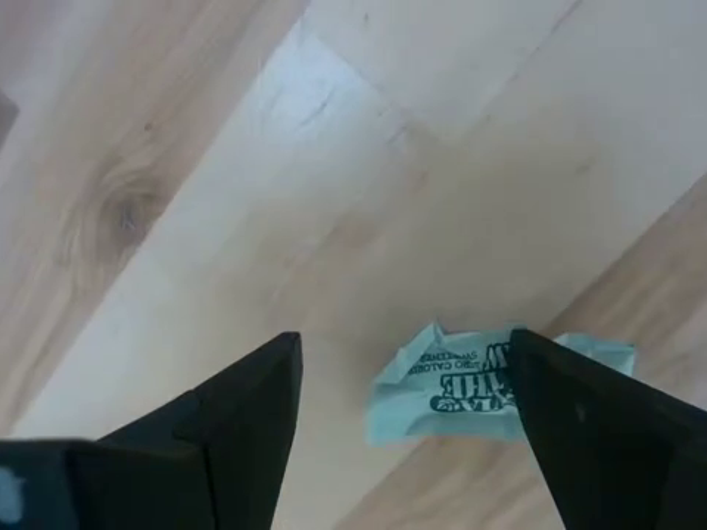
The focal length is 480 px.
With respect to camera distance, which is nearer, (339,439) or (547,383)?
(547,383)

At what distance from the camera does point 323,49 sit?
11.2 centimetres

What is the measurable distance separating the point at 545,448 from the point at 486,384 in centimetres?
2.8

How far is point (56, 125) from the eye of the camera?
0.13 metres

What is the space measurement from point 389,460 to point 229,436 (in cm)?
8.0

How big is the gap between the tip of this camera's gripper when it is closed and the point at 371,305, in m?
0.02

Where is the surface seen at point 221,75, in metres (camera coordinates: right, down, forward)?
(-0.032, -0.046, 0.118)

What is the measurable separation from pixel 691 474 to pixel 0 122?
0.555 feet

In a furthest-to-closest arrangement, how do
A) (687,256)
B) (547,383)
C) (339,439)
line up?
(339,439) → (687,256) → (547,383)

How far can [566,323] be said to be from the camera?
4.49 inches

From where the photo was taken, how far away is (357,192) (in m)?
0.12

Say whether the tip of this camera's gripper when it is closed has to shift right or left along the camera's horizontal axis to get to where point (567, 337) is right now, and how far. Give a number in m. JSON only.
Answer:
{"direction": "right", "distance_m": 0.039}

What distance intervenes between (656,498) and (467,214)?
69 mm

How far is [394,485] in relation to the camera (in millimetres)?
133

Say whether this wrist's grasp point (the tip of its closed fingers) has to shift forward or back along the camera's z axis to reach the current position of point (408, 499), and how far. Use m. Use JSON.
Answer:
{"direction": "forward", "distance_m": 0.024}

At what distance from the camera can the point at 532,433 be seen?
92 millimetres

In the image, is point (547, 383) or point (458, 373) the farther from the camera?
point (458, 373)

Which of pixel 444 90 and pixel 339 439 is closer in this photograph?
pixel 444 90

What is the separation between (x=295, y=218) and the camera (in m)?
0.12

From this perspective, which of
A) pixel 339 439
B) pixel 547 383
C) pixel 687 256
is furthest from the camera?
pixel 339 439

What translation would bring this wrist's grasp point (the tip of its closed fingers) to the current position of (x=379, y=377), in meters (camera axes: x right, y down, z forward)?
(-0.006, 0.009, 0.013)

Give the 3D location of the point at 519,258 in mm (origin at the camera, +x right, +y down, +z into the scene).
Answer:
(40, -2, 113)

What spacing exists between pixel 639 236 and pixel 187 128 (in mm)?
112

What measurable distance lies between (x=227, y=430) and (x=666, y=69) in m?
0.11

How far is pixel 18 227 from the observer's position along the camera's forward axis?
5.43 inches

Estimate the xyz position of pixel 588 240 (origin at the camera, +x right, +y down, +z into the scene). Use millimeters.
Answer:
(55, -6, 110)

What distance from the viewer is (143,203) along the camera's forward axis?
12.9 cm
